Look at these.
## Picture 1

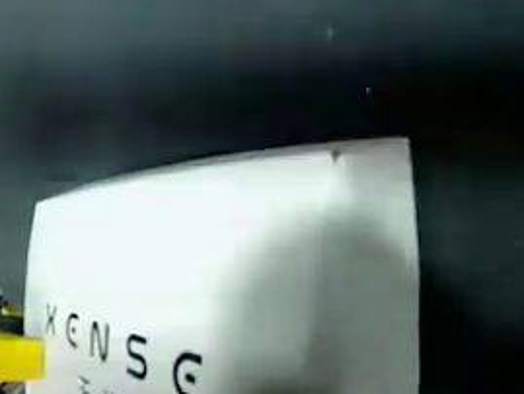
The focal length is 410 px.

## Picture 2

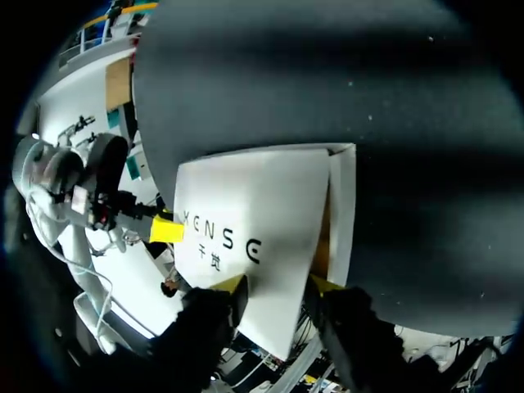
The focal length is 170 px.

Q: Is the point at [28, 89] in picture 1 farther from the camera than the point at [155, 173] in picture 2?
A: No.
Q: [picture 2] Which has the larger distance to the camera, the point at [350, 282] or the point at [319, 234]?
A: The point at [350, 282].
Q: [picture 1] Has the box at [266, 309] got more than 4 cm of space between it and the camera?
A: Yes.
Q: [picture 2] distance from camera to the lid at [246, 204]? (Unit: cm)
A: Around 12.0 cm.
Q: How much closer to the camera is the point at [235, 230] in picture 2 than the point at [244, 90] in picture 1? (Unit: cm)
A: 4.0 cm.
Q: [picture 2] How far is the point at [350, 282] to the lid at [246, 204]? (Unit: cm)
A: Around 13.6 cm.
